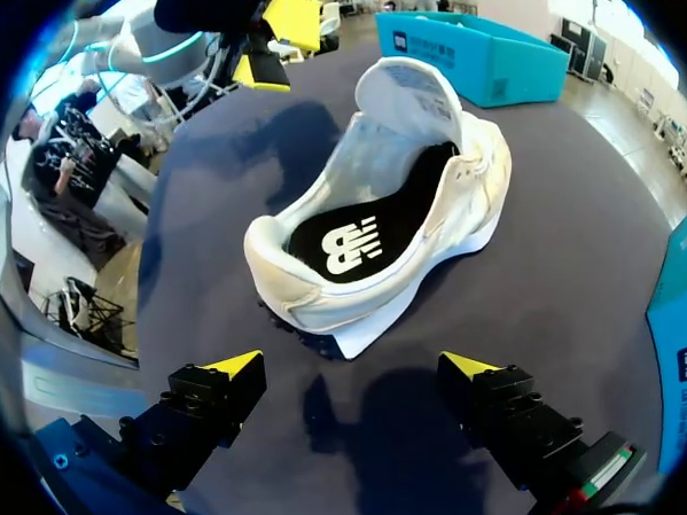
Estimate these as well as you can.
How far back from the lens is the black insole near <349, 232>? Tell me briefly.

About 164 mm.

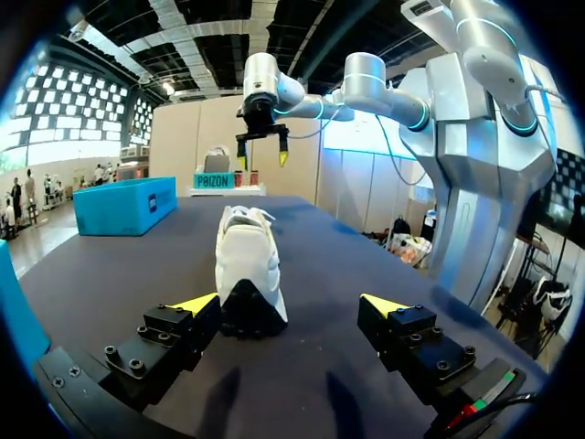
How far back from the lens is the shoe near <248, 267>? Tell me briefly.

About 170 mm.

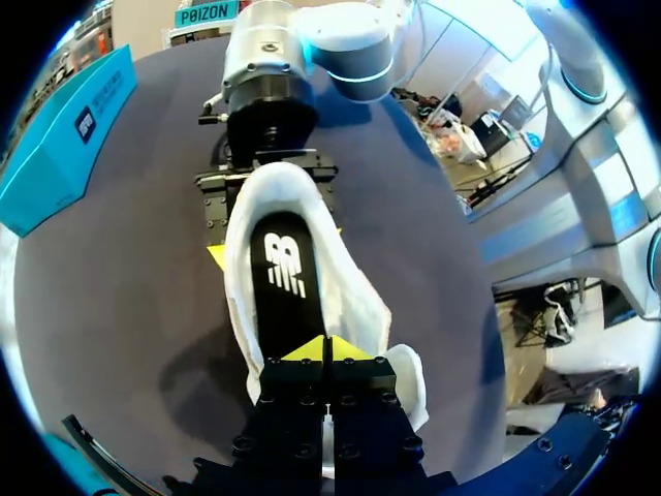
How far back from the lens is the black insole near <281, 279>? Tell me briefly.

About 182 mm.

